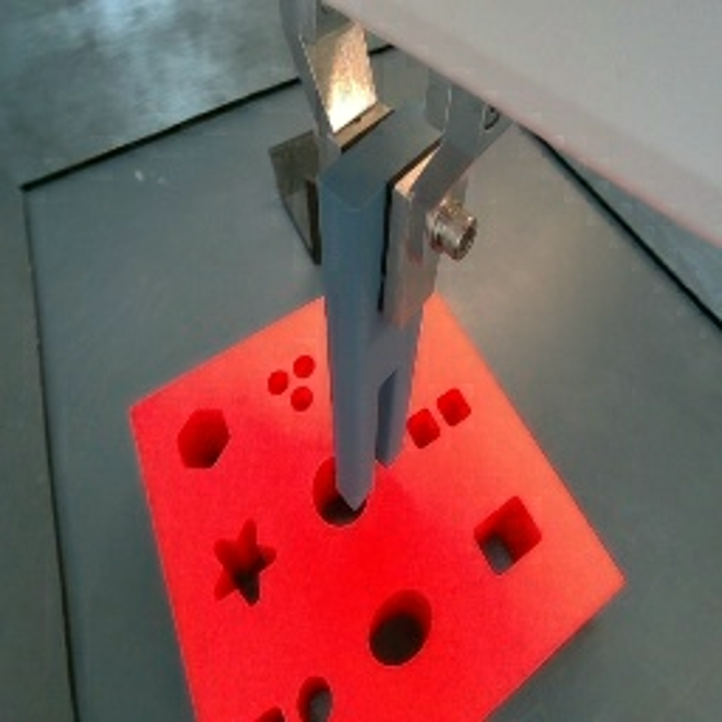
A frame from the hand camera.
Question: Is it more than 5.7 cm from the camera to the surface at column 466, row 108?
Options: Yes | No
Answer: Yes

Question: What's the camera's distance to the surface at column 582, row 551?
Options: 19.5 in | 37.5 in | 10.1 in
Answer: 10.1 in

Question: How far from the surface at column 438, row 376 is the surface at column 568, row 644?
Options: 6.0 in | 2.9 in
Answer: 6.0 in

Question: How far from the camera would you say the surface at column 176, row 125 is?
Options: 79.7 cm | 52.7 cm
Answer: 52.7 cm

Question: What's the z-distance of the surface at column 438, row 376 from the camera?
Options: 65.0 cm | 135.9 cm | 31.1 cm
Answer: 31.1 cm

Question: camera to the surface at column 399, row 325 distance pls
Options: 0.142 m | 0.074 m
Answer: 0.142 m

